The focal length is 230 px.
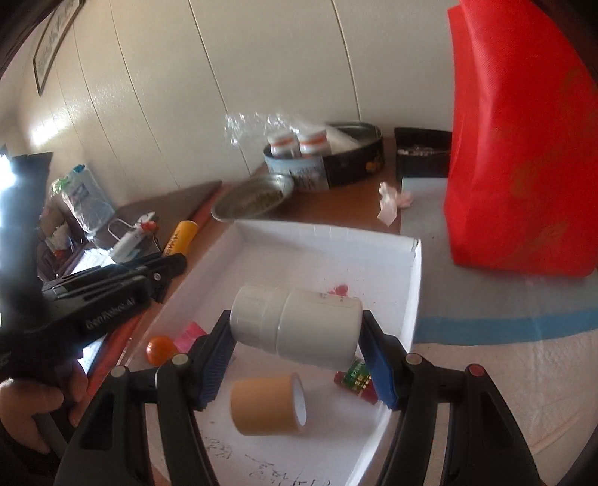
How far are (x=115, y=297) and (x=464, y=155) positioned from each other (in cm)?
30.3

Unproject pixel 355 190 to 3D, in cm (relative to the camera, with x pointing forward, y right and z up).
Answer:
(38.2, 10.1, 10.8)

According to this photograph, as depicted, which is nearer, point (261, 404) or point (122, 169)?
point (261, 404)

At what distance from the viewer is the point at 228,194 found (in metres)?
0.414

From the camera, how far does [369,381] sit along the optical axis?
0.475 feet

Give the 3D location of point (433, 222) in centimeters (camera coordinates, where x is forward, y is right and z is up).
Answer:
(28.3, 19.2, 4.2)

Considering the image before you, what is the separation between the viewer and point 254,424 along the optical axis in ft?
0.422

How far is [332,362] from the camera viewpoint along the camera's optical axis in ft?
0.297

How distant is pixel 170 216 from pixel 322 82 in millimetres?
620

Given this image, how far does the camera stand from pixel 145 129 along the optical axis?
70.0 centimetres

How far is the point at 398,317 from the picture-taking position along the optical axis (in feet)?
0.668

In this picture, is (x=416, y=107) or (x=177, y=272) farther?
(x=416, y=107)

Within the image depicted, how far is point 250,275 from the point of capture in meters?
0.295

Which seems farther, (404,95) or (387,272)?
(404,95)

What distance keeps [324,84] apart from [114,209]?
4.873 ft

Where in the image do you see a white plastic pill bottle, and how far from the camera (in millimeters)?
[297,325], 94 millimeters

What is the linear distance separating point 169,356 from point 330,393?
167mm

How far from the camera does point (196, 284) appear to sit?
27.3 centimetres
